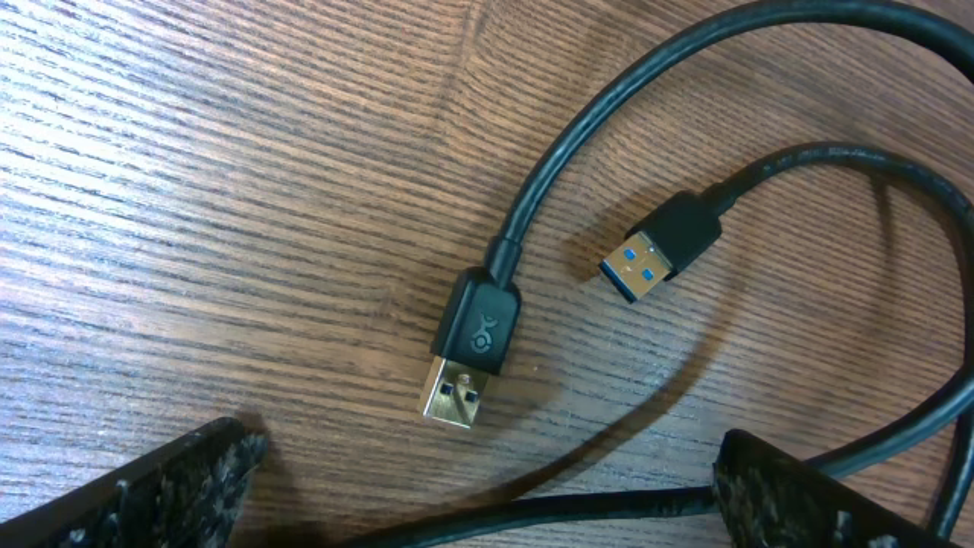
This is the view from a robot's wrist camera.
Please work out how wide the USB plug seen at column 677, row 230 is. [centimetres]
1.4 cm
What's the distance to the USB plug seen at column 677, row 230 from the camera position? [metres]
0.114 m
